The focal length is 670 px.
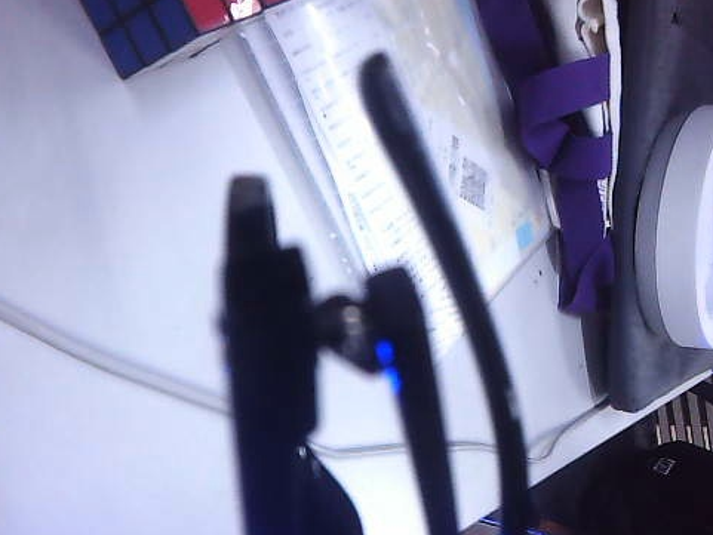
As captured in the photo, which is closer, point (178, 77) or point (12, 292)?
point (12, 292)

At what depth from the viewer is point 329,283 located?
1.201 feet

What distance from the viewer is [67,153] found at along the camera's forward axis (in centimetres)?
27.6

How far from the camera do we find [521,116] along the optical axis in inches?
18.70

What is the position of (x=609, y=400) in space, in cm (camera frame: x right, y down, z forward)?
(21.8, 11.5, 57.0)

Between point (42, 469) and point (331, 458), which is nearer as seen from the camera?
point (42, 469)

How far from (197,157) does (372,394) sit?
161mm

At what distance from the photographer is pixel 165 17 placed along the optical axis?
26.4 centimetres

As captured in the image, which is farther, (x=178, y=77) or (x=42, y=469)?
(x=178, y=77)

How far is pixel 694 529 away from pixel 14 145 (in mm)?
1090

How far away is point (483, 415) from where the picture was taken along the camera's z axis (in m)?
0.451

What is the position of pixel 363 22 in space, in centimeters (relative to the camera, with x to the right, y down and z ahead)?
(0.4, -14.0, 39.4)

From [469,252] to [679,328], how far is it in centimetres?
20.7

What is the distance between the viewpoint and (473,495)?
0.433 m

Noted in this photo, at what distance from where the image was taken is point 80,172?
0.278m

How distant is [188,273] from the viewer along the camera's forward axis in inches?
12.05

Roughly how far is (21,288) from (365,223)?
18.3 cm
